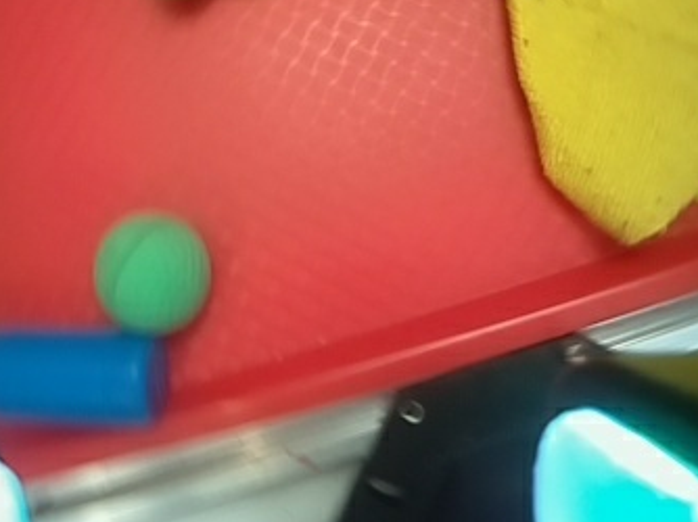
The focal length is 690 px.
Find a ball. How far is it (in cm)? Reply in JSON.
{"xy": [151, 266], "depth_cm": 22.7}
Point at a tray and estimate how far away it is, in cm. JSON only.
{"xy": [3, 90], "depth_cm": 27.1}
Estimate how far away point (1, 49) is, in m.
0.27
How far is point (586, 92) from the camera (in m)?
0.24
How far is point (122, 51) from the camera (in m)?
0.27
